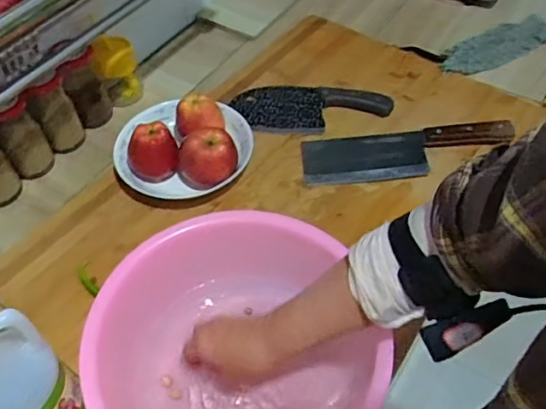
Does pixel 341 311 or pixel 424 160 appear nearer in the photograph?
pixel 341 311

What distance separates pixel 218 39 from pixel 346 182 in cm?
39.2

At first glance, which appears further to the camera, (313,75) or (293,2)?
(293,2)

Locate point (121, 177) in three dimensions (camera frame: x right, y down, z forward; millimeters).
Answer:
(-195, -35, 718)

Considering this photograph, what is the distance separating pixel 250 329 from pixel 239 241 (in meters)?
0.125

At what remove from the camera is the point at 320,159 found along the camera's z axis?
757 millimetres

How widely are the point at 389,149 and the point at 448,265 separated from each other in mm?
378

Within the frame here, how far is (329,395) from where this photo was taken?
0.556 metres

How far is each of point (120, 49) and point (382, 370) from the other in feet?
1.937

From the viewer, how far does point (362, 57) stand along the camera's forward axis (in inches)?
34.64

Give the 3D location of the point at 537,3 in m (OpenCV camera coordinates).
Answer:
(0.489, -0.371, 1.028)

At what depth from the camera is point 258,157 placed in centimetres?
75.7

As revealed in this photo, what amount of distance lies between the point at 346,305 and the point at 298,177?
312mm

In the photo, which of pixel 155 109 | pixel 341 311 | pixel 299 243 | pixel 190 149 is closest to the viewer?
pixel 341 311

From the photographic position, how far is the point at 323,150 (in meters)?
0.764

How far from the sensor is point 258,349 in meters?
0.487

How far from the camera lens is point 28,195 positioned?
0.759m

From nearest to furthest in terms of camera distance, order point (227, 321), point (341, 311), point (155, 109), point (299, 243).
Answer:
point (341, 311) < point (227, 321) < point (299, 243) < point (155, 109)

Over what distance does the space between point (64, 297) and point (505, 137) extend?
1.957ft

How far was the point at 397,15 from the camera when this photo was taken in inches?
40.34

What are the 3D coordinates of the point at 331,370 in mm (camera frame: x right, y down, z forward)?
(60, 170, 571)

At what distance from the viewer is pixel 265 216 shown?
0.591m

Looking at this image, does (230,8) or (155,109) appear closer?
(155,109)
